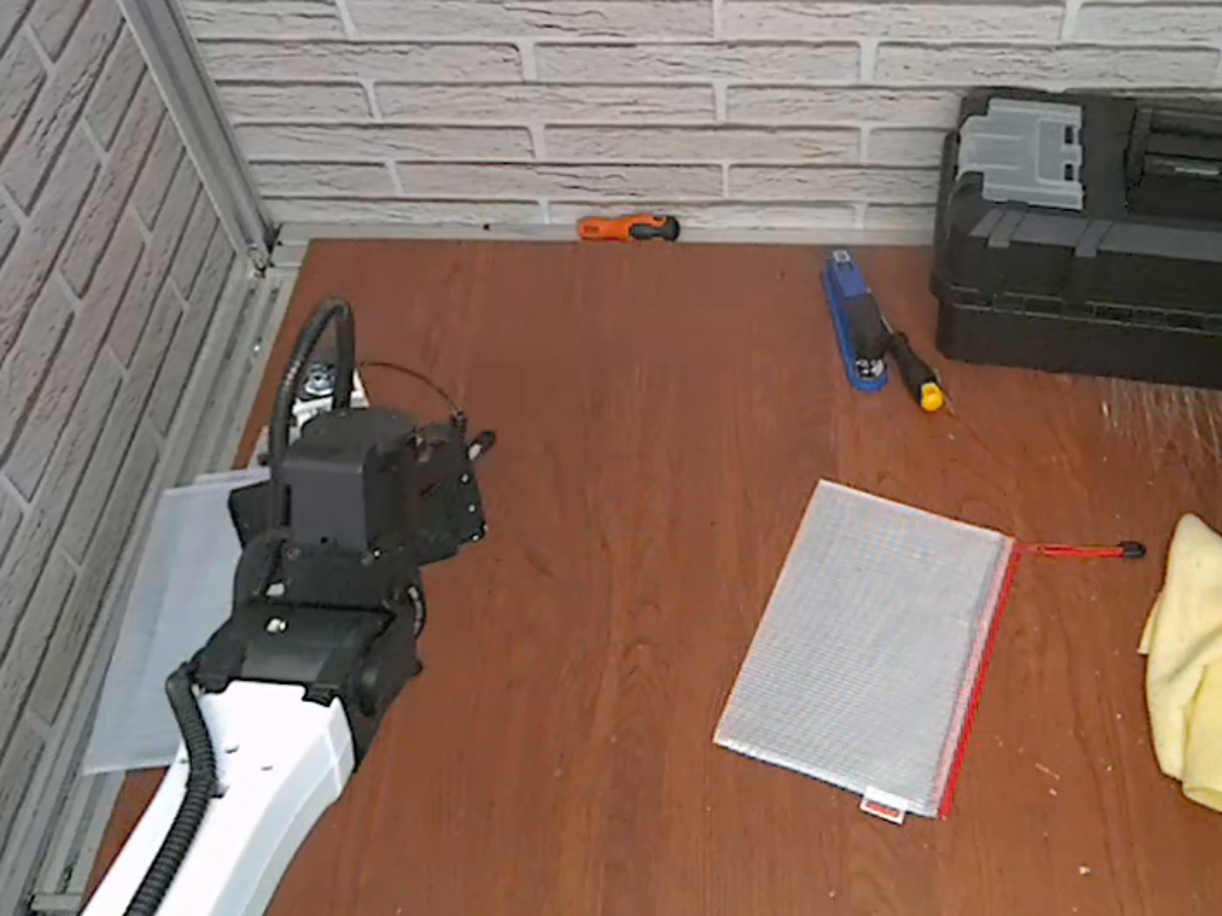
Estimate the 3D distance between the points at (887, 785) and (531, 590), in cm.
31.4
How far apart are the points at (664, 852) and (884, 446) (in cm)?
38.3
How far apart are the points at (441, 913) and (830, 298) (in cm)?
60.9
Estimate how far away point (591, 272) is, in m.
1.21
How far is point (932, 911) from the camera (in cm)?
84.2
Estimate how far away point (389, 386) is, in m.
1.12
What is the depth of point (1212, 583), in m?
0.98
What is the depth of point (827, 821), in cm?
87.8
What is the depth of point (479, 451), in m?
1.06
